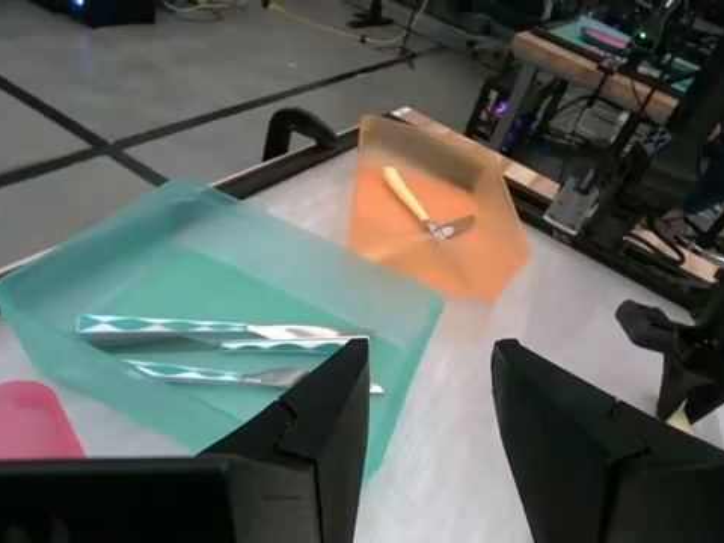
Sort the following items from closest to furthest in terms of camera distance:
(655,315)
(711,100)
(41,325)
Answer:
(41,325) < (655,315) < (711,100)

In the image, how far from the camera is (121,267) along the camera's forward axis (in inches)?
15.79

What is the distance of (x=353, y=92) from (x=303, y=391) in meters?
3.279

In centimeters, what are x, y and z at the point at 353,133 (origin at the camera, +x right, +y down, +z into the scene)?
(-1.1, -19.6, 69.9)

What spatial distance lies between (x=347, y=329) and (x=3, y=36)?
302.8 cm

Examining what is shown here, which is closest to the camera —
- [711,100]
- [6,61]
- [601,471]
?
[601,471]

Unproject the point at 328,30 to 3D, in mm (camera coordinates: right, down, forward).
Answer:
(-271, -1947, 3980)

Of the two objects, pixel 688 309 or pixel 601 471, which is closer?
pixel 601 471

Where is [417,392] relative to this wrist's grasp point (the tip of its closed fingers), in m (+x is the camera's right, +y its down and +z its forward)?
(0.030, 0.081, 0.295)

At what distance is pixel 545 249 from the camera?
63.3 centimetres

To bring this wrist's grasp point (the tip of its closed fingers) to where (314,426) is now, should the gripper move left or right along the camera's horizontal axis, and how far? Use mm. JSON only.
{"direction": "left", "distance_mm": 22}

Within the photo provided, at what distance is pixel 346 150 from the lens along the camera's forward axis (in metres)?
0.682

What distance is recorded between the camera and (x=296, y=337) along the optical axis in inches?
15.92

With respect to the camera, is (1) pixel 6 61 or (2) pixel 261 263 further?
(1) pixel 6 61

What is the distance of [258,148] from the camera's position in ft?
7.679

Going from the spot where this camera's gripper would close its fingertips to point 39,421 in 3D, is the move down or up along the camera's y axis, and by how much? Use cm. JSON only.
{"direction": "down", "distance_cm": 6.0}

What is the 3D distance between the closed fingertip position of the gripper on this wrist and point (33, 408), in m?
0.250

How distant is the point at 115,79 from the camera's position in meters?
2.514

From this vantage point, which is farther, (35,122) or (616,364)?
(35,122)

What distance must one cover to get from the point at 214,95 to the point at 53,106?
757 mm

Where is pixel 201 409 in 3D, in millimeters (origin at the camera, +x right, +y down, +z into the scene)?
(-94, 81, 290)

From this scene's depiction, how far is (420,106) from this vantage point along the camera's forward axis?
326.0cm

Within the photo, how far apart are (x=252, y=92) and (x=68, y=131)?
1.031m

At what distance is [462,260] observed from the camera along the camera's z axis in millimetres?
493

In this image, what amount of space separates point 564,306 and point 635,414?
0.517 m

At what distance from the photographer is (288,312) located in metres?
0.436

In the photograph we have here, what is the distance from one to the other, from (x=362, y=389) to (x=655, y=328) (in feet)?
1.300
